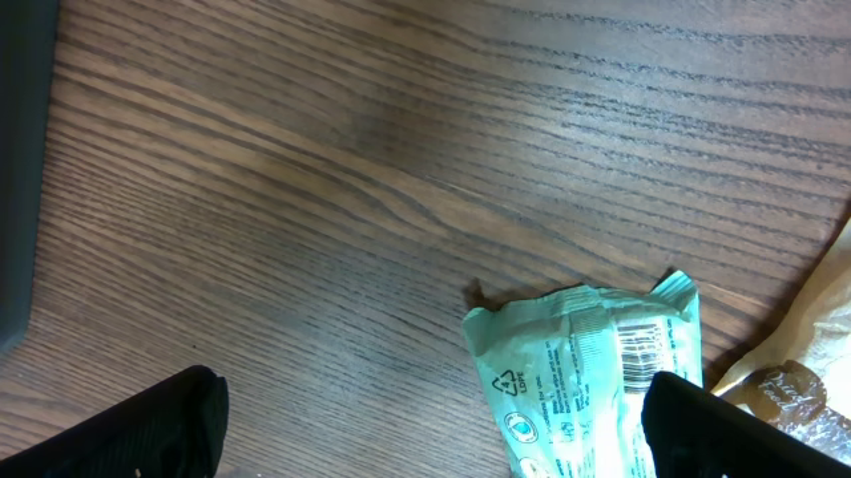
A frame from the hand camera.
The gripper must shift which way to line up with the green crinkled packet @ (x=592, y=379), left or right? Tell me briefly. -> Right, judging by the image.
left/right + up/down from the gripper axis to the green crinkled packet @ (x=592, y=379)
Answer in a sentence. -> It's 0.057 metres to the right and 0.034 metres down in the gripper's frame.
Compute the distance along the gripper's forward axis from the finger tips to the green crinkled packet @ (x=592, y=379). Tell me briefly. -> Looks like 0.039 metres.
